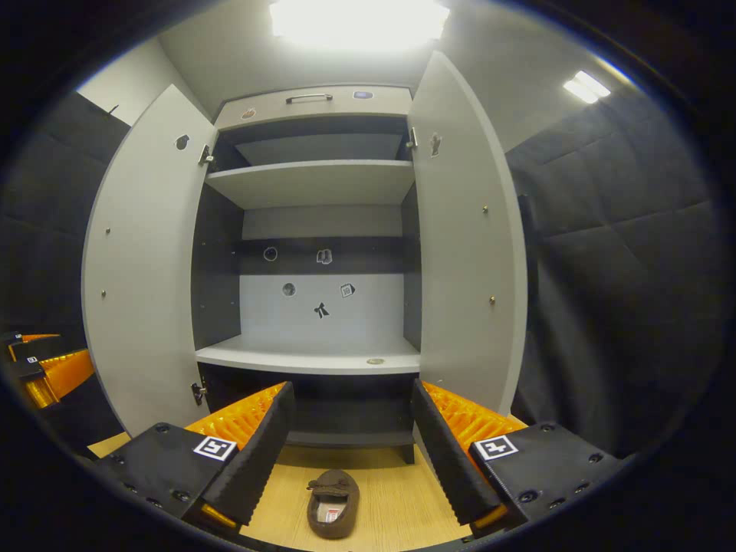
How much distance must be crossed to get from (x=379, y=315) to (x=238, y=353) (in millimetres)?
400

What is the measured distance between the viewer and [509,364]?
164mm

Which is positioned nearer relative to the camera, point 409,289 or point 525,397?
point 409,289

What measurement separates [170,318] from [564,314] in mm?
1257

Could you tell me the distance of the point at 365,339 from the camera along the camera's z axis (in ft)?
2.192

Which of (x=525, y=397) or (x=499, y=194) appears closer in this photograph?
(x=499, y=194)

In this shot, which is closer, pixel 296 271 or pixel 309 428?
pixel 309 428

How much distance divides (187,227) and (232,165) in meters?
0.282

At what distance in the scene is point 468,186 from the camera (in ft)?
0.797

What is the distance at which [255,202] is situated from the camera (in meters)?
0.634

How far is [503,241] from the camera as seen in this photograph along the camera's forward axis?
0.187m

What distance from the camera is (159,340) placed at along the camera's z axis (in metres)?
0.292

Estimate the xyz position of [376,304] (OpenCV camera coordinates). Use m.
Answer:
(0.026, 0.093, 0.697)

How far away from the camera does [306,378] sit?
2.158 ft

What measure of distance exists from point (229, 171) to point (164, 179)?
0.181 metres

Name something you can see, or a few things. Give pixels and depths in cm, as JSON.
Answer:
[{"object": "boxy grey shoe cabinet", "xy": [315, 192], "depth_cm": 60.4}]

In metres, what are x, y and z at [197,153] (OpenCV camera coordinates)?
(-0.371, -0.313, 0.379)

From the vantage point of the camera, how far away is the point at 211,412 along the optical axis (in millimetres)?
389
